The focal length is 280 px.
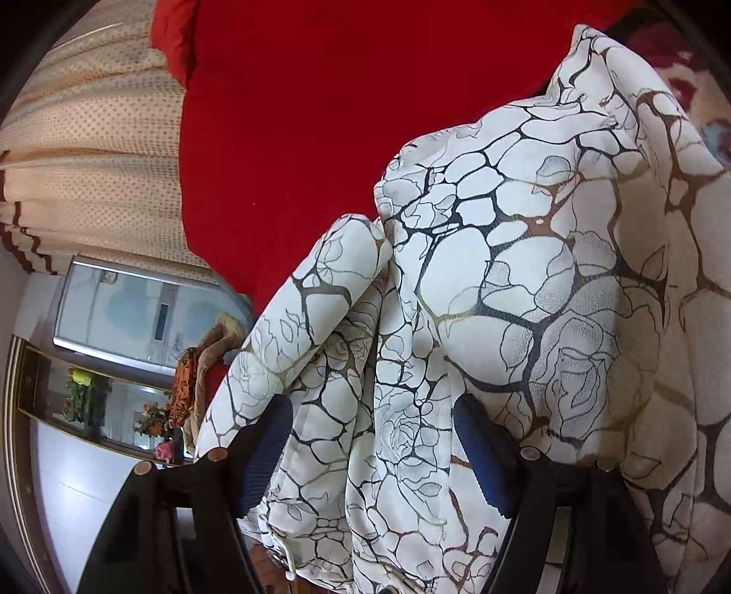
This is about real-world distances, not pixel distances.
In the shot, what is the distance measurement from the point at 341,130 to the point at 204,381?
0.90 m

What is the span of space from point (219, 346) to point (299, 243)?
0.68 metres

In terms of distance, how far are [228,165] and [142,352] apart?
3.672 feet

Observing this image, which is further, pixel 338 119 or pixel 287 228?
pixel 287 228

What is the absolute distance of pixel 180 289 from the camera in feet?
3.84

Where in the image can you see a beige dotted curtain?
[92, 160]

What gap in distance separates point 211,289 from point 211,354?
0.53 meters

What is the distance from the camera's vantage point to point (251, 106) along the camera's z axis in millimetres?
311

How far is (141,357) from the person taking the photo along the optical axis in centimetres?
101.1

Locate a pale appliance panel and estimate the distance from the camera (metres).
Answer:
[137,310], 1.033 metres

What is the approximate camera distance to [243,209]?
0.49 metres

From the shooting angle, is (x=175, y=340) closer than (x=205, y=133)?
No

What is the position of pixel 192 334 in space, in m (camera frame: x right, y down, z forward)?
(-0.877, 0.078, 1.167)

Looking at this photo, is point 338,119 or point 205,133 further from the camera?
point 205,133

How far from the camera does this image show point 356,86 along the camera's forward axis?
0.22 metres

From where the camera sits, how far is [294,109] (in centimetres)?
28.3

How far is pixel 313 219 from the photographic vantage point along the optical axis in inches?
15.59

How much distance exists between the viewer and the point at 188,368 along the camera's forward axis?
0.84 meters

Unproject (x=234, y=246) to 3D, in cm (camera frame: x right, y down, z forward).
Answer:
(-33.5, -17.9, 61.3)
